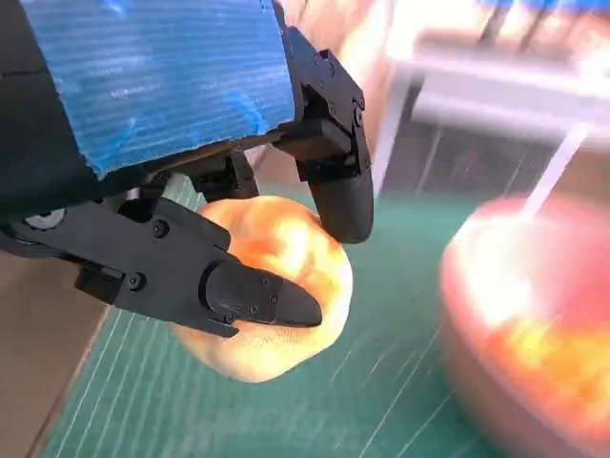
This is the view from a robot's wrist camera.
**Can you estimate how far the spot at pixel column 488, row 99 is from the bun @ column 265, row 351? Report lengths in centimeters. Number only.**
83

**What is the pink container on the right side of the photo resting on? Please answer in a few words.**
A green mat with pale lines

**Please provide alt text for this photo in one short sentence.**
A black robotic hand grips a round, pale orange object above a green mat beside a pink bowl.

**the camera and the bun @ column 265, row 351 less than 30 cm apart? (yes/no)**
yes

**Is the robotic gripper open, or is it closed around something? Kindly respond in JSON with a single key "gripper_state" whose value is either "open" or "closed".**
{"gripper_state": "closed"}

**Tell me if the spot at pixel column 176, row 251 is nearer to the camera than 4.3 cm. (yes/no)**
no

